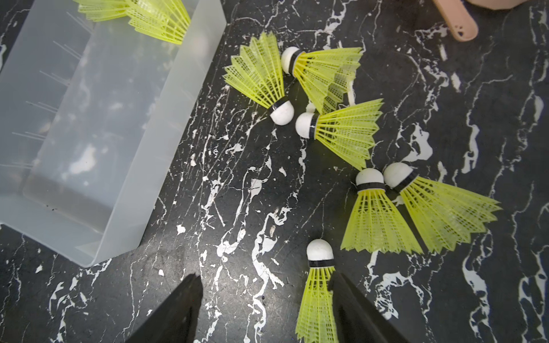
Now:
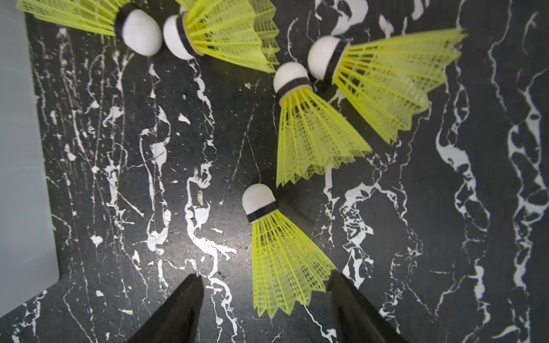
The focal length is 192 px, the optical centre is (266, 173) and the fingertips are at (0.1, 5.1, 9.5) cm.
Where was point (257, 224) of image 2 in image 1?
[314, 271]
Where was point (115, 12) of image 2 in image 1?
[276, 99]
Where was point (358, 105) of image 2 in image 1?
[414, 215]
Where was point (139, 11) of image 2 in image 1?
[289, 102]
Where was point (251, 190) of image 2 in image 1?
[319, 243]
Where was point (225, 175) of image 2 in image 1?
[297, 222]
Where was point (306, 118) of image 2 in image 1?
[381, 212]
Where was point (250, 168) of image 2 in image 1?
[317, 225]
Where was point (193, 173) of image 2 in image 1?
[274, 211]
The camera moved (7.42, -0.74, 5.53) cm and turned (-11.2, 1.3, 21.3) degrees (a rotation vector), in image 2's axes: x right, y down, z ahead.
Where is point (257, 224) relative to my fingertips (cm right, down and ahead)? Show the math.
Same point in image 1: (314, 271)
Lens distortion: small
Corrected for the turn = (314, 271) rotated by (11.2, -1.3, -21.3) degrees = (330, 207)
Disparity in x = 330 - 257 = 73 px
Pixels from centre = 330 - 266 = 64 px
Depth = (focal length · move right - pixels from centre · move ahead) / disparity = (192 · 7.42 - 64 · 5.53) / 73 = (1424.64 - 353.92) / 73 = 1070.72 / 73 = 14.7 cm
Right of the camera ≈ -0.7 cm
Down from the camera ≈ 3.6 cm
Offset = (right, down, depth) - fingertips = (-0.7, 3.6, 14.7) - (0.1, 5.1, 9.5) = (-0.8, -1.5, 5.2) cm
Between the fingers? no
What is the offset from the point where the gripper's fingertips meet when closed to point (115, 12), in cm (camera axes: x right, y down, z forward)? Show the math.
Same point in image 1: (276, 99)
Lens distortion: small
Corrected for the turn = (276, 99) rotated by (11.2, -1.3, -21.3) degrees = (235, 55)
Disparity in x = 235 - 115 = 120 px
Pixels from centre = 235 - 266 = -31 px
Depth = (focal length · move right - pixels from centre · move ahead) / disparity = (192 · 7.42 - (-31) · 5.53) / 120 = (1424.64 - (-171.43)) / 120 = 1596.07 / 120 = 13.3 cm
Right of the camera ≈ -10.5 cm
Down from the camera ≈ -10.5 cm
Offset = (right, down, depth) - fingertips = (-10.5, -10.5, 13.3) - (0.1, 5.1, 9.5) = (-10.6, -15.6, 3.8) cm
Between the fingers? no
